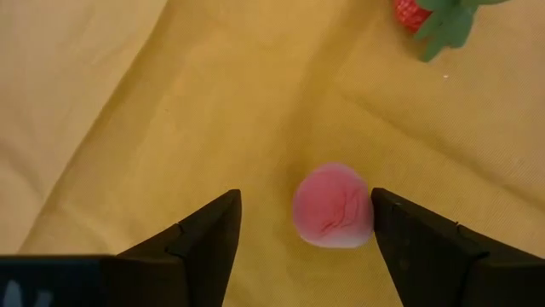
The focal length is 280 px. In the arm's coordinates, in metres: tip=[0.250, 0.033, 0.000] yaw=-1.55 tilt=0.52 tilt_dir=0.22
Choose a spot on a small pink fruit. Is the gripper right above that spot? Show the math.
Small pink fruit: pixel (333, 205)
Going straight down, the gripper lands at: (300, 204)
Error right in the picture ~ 0.011 m
Error up in the picture ~ 0.000 m
Picture right, in the arm's axes = (cos(yaw), sin(yaw)) = (cos(-1.55), sin(-1.55)) = (0.021, -1.000)
Picture up, in the arm's axes = (-sin(yaw), cos(yaw)) = (1.000, 0.021)
Move = error right * picture right + error up * picture up = 0.011 * (0.021, -1.000) + 0.000 * (1.000, 0.021) = (0.000, -0.011) m
Goal = tip + move = (0.250, 0.033) + (0.000, -0.011) = (0.250, 0.022) m
Length of the move = sqrt(0.000**2 + (-0.011)**2) = 0.011 m
Lined up (within 0.02 m)? 0.011 < 0.02, so yes
